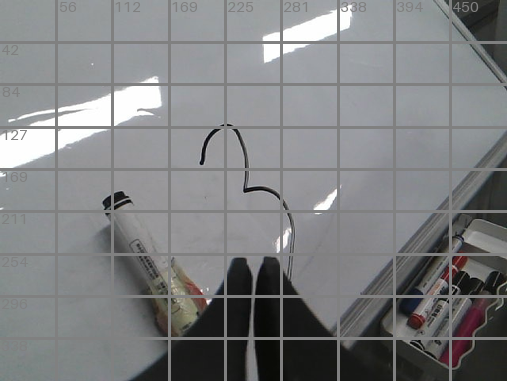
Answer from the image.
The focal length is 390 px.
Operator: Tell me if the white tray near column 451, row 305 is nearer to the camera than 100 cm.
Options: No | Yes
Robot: Yes
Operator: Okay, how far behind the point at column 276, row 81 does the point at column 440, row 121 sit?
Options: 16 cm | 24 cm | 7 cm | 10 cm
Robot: 10 cm
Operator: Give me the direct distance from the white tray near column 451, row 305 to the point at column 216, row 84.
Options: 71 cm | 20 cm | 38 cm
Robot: 38 cm
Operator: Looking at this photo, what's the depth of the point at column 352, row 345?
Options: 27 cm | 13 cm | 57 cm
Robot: 27 cm
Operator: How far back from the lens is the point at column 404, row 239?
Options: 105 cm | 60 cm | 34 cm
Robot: 34 cm
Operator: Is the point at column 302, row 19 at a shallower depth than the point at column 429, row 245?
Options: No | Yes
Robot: No
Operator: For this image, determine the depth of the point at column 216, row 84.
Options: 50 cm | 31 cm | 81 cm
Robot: 31 cm
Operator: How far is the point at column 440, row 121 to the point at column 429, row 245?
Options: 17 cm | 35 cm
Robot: 17 cm
